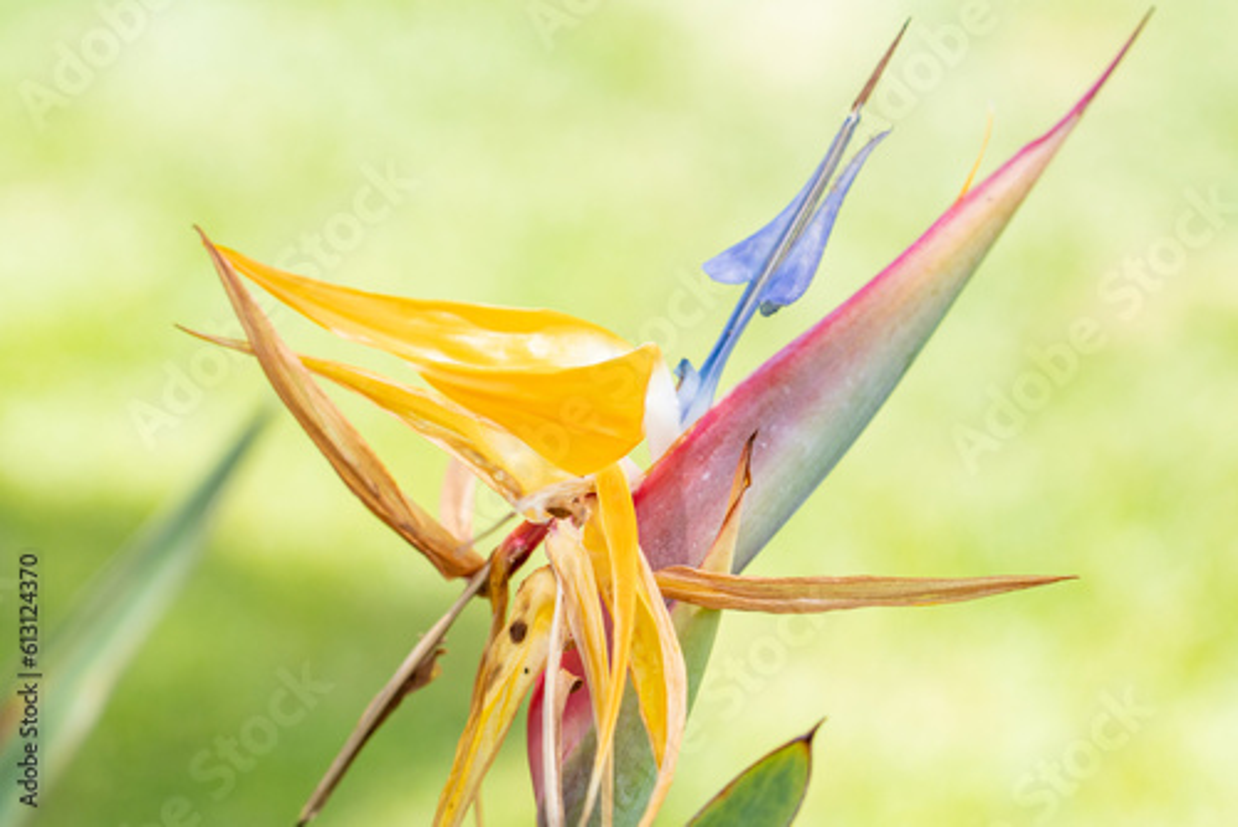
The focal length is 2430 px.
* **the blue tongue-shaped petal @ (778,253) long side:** 9 centimeters
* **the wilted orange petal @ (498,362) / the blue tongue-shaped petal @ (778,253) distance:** 7 centimeters
